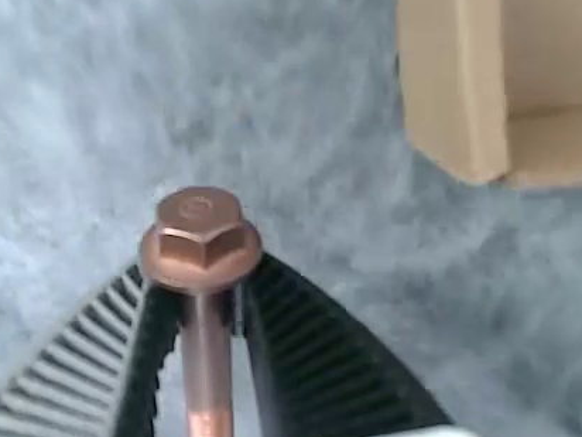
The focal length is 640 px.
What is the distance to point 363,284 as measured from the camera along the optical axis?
0.486 ft

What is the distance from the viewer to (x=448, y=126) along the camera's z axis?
0.365 feet

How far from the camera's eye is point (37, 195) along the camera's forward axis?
13.6 centimetres

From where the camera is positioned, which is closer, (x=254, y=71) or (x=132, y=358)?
(x=132, y=358)

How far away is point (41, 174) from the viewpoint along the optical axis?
0.14m

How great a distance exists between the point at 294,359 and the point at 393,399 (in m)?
0.02

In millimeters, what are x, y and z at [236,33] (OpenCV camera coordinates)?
(-12, -40, 134)

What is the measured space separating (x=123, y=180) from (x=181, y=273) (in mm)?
39

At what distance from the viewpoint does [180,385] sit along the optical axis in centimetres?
15.5

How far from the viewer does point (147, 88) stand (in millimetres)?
133

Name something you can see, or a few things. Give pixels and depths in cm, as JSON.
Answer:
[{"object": "copper bolt", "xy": [204, 327], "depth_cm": 11.9}]

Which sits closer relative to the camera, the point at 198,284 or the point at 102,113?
the point at 198,284

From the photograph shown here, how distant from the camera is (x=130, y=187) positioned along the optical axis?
13.8cm

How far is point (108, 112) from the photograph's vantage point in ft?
0.44

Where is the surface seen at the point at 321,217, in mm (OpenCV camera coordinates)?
(7, 0, 143)

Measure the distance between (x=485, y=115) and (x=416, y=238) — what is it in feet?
0.17

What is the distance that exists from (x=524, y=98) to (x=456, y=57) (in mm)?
47
